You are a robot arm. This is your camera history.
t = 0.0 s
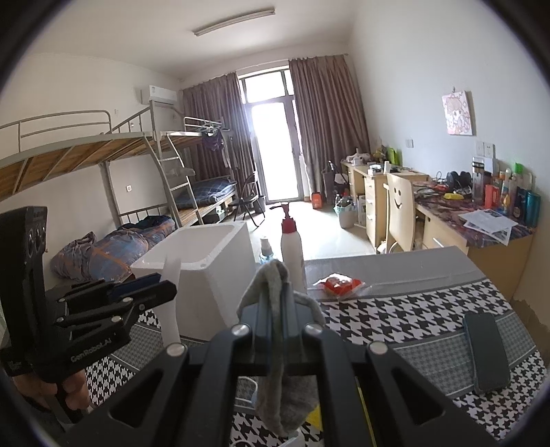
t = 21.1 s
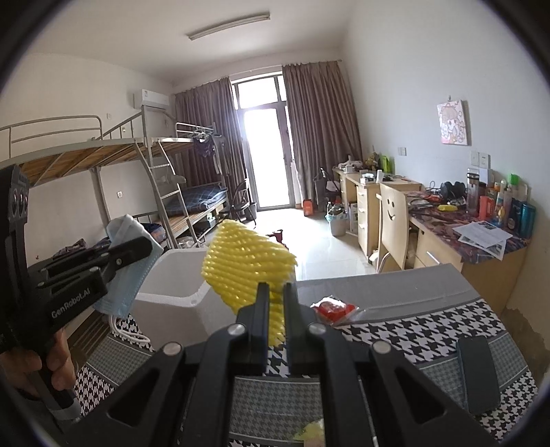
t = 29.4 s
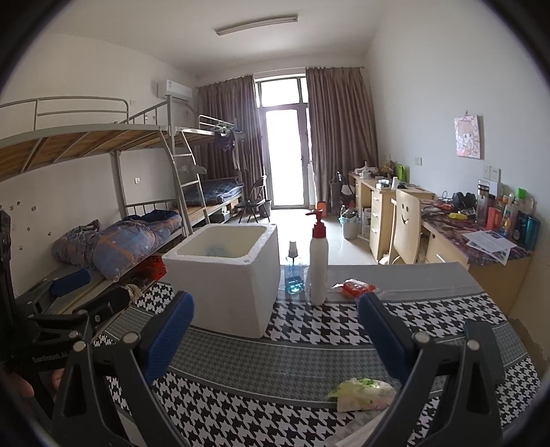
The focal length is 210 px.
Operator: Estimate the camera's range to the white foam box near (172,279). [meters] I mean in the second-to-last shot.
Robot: 0.40 m
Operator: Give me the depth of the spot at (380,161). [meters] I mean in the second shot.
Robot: 2.43 m
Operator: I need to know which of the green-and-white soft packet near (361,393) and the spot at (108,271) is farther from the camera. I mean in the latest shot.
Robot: the spot at (108,271)
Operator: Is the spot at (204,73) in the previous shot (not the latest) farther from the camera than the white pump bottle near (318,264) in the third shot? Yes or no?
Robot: yes
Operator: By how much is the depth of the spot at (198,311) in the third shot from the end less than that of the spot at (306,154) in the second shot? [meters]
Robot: 3.18 m
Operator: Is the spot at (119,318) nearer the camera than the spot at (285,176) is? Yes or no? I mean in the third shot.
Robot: yes
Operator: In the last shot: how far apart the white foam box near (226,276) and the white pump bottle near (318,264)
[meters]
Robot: 0.18 m
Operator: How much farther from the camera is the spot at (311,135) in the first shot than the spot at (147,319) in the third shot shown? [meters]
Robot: 2.96 m
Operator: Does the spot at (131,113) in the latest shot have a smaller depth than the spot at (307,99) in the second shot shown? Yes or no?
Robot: yes
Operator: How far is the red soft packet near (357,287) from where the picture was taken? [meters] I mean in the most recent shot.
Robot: 0.42 m
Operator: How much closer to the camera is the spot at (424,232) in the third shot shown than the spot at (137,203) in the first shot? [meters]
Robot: 1.60 m
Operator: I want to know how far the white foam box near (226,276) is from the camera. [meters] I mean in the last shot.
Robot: 0.30 m
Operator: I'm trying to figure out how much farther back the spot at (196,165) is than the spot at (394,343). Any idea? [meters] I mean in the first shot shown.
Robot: 3.58 m
